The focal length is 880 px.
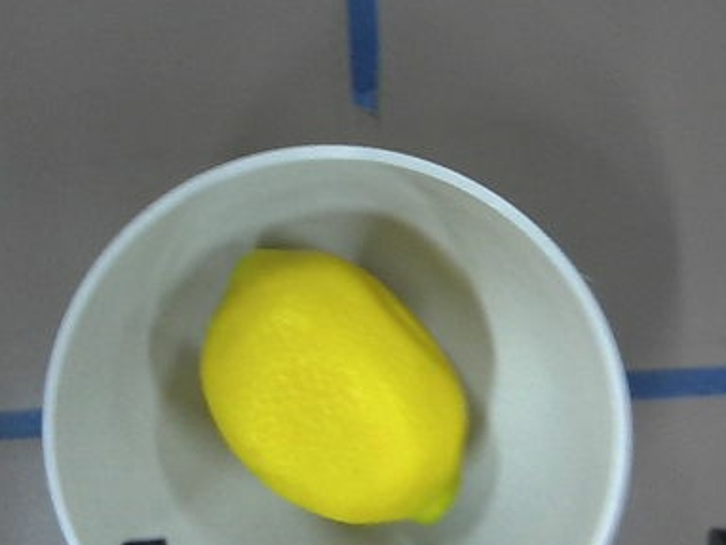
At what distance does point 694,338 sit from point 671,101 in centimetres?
8.4

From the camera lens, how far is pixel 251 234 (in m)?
0.303

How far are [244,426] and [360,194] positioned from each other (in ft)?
0.280

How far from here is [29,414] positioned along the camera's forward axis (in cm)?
33.5

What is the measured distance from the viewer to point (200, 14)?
1.019 feet

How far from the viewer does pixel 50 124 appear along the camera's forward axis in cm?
32.0

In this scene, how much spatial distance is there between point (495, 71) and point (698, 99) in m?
0.071

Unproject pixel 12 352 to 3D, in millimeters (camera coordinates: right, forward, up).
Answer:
(-131, 332, -30)

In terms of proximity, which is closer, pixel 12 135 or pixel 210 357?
pixel 210 357

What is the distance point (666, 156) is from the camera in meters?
0.307

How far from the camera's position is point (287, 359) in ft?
0.870

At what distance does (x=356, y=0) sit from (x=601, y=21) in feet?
0.280

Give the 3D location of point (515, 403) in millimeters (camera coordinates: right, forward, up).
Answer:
(52, 301, -44)

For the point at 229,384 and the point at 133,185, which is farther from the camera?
the point at 133,185

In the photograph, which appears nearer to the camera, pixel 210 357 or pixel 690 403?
pixel 210 357

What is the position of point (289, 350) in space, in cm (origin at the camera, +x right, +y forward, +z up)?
(-2.2, 26.5, -2.3)

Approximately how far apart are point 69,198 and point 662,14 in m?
0.221

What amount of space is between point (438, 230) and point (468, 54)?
0.064 meters

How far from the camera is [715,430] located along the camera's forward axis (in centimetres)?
31.9

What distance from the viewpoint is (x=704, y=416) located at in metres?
0.319

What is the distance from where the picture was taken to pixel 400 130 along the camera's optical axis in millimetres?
312
